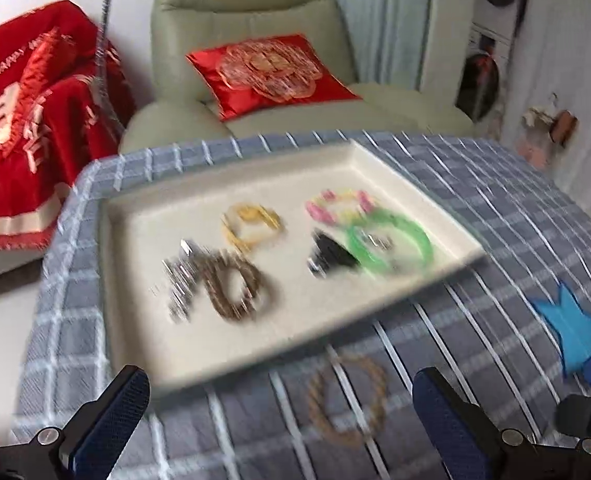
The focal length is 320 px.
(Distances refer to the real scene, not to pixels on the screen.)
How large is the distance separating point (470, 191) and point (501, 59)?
6.611ft

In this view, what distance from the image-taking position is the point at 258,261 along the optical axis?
0.251 meters

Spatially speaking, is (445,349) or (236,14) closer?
(445,349)

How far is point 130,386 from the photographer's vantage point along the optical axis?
84 millimetres

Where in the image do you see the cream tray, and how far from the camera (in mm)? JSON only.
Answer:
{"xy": [380, 165], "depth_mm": 341}

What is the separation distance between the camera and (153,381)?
0.555ft

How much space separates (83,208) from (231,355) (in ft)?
0.814

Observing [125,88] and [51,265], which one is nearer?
[51,265]

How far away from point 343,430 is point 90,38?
154.1 centimetres

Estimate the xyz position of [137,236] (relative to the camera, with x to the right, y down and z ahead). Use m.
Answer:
(-0.143, -0.006, 0.268)

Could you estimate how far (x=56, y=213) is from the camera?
0.664 m

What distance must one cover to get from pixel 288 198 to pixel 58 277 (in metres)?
0.232

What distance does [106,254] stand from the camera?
0.228 meters

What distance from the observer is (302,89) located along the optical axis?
0.847 meters

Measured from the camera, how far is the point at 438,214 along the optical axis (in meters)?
0.285

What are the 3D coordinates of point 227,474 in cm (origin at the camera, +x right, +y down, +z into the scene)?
(-3.5, 12.3, 13.4)

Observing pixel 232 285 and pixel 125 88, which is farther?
pixel 125 88

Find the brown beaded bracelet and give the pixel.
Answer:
(346, 402)

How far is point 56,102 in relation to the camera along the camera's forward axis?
55.5 cm
